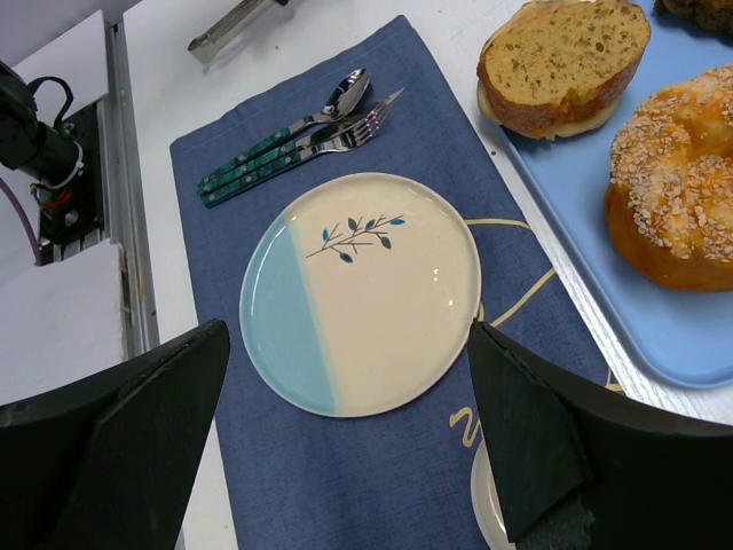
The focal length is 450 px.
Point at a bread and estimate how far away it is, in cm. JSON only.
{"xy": [556, 69], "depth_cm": 31.6}
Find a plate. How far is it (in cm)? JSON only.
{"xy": [362, 283], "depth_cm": 37.2}
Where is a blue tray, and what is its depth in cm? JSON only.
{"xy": [672, 332], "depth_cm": 28.8}
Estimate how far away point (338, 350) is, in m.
0.36
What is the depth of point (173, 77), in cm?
56.9
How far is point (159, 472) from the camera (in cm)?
9.8
